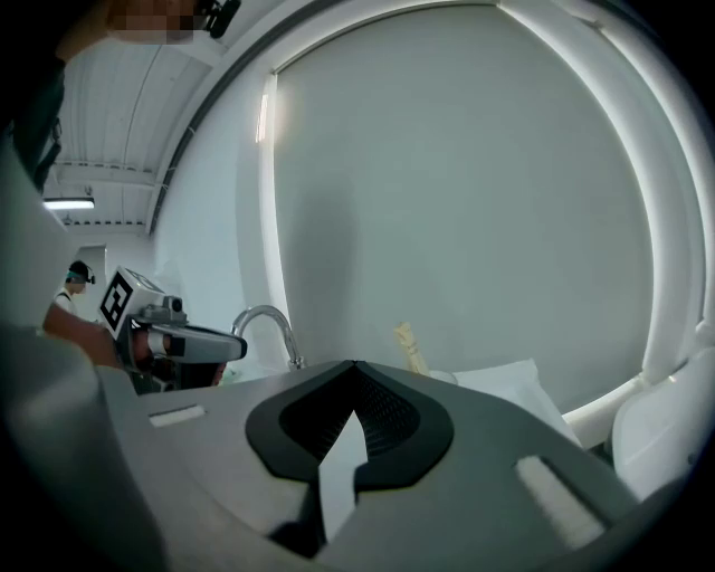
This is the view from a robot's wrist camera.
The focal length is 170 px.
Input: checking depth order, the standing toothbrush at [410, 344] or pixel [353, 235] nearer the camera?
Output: the standing toothbrush at [410, 344]
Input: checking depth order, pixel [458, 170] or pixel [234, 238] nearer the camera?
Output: pixel [458, 170]
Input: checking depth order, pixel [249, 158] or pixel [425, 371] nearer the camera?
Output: pixel [425, 371]
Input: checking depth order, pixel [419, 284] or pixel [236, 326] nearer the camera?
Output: pixel [236, 326]
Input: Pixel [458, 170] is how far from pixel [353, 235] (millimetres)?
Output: 358 millimeters
